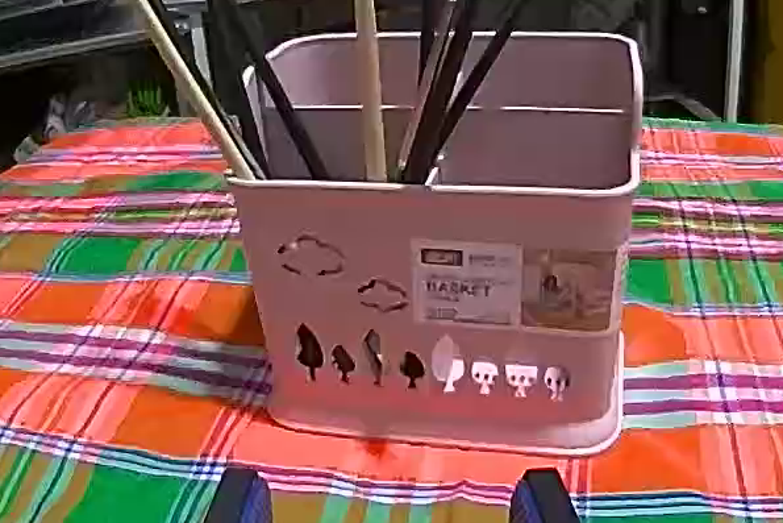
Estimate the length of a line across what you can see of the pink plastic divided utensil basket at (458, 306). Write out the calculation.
Physical size ~ 13.8 cm
Edges: (241, 228), (627, 246)
Size in the image = sqrt((627 - 241)**2 + (246 - 228)**2) = 386 px
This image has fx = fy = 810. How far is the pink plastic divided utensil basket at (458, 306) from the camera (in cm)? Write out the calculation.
Depth = focal length * physical size / size in the image = 810 * 13.8 / 386 = 29.0 cm
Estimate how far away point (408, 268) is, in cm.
28.6
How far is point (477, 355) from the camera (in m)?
0.30
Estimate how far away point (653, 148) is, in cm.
59.6
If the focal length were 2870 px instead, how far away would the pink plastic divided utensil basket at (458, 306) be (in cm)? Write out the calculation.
Depth = focal length * physical size / size in the image = 2870 * 13.8 / 386 = 102.6 cm
